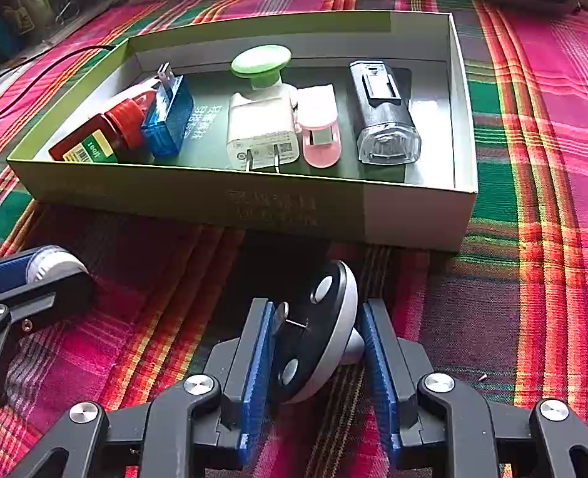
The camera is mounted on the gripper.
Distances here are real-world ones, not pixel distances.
Determine the distance from the point at <570, 356> to the point at <318, 307>. A rough figure will do. Answer: Straight line: 0.09 m.
How far is the point at <194, 50> from me, looking through this camera? A rough figure will do. Answer: 0.25 m, roughly.
Tell me if the point at <308, 233> is beyond 0.3 m from the camera. Reply YES or NO. Answer: NO
What is the depth value of the point at <478, 216>? A rough figure will do. Answer: Estimated at 0.15 m.
I want the one farther from the camera, the point at <570, 356> or the point at <533, 223>. Answer: I think the point at <533, 223>.
Please compare the point at <318, 307> and the point at <431, 120> and say which is nearer to the camera. Answer: The point at <318, 307>.
